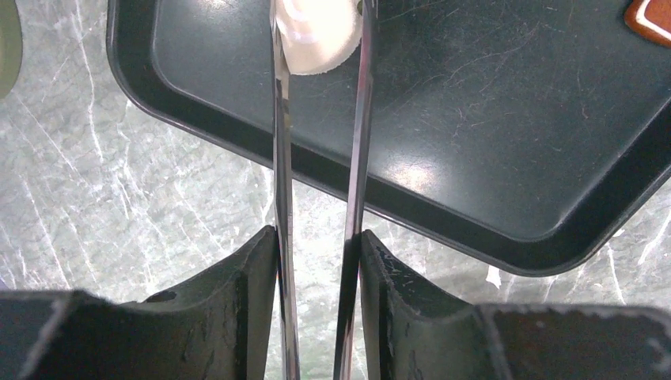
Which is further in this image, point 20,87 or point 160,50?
point 20,87

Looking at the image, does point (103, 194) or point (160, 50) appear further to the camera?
point (103, 194)

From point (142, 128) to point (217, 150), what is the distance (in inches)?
2.48

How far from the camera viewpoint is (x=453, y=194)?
24.4cm

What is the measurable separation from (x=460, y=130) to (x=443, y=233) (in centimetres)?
7.1

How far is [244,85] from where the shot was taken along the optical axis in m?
0.236

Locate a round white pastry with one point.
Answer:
(316,36)

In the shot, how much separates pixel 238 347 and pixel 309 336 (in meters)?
0.287

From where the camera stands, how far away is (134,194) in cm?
29.5

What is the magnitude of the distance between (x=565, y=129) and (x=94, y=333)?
0.828 ft

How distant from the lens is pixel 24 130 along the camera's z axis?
0.938ft

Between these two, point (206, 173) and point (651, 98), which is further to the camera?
point (206, 173)

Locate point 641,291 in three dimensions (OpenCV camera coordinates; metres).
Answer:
(0.229, 0.074, 0.252)

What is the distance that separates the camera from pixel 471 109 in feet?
0.714

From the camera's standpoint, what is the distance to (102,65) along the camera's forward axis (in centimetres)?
24.8

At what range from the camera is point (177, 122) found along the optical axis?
23.0cm

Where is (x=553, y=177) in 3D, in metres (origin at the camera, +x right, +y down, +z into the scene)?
(0.147, -0.010, 0.227)

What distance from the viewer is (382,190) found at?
0.805ft
